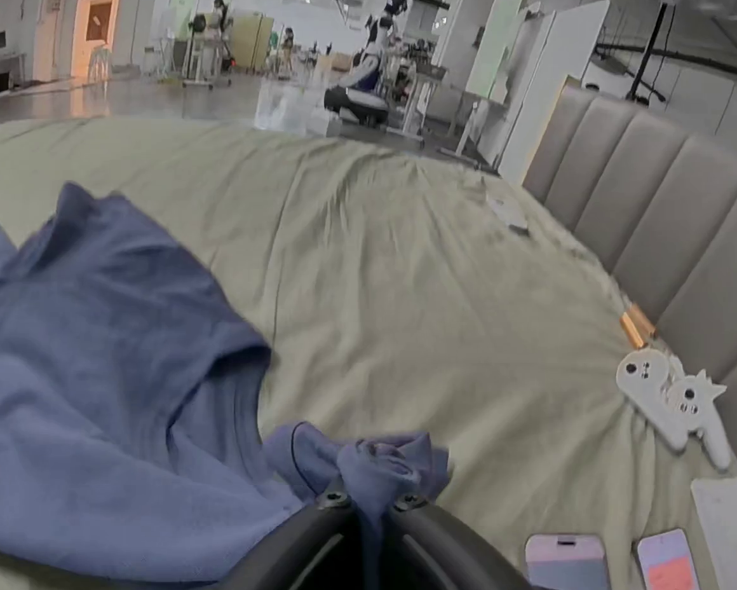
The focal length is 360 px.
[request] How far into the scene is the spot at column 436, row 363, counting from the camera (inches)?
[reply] 12.2
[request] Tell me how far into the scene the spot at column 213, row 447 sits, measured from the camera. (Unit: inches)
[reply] 7.8
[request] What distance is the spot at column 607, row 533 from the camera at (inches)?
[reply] 7.7
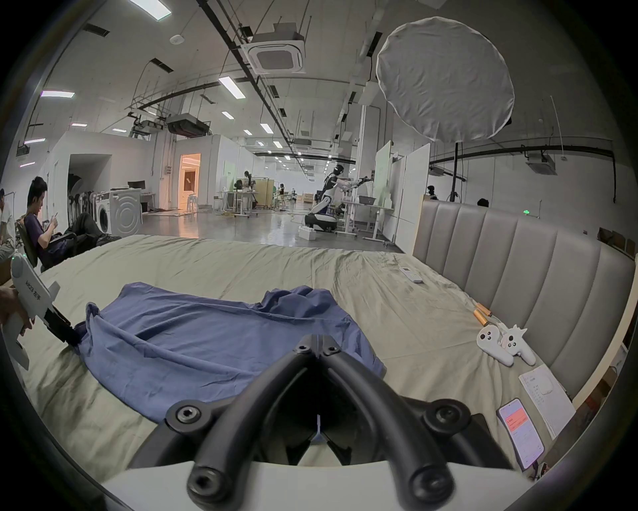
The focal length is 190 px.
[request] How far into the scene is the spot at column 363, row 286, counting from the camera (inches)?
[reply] 24.4
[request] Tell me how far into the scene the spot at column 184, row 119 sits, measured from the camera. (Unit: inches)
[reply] 160.5
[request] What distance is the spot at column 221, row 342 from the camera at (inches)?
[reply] 12.3
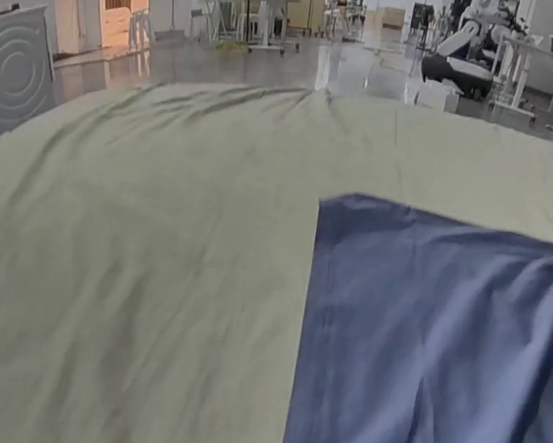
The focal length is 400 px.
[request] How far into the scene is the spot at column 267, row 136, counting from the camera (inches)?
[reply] 25.6
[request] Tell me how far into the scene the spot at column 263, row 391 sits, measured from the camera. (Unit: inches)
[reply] 9.4
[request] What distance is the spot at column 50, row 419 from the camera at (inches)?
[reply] 8.6
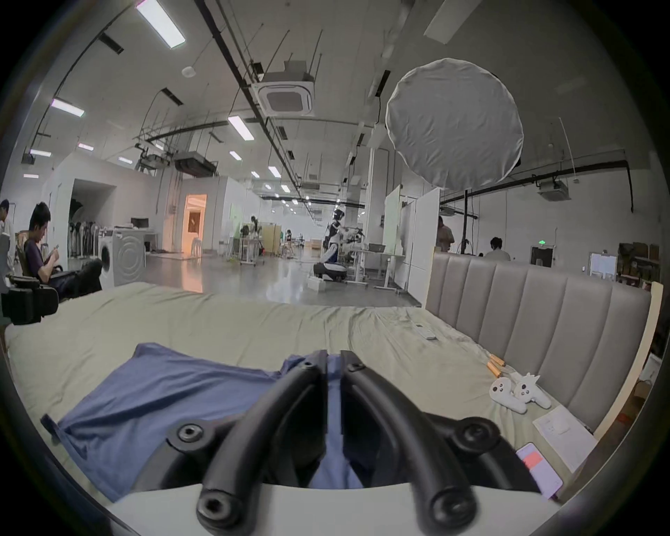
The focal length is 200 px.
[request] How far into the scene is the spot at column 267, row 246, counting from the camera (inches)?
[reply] 278.0
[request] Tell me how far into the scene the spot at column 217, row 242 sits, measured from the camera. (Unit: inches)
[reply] 247.0
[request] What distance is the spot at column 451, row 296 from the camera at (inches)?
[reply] 33.8
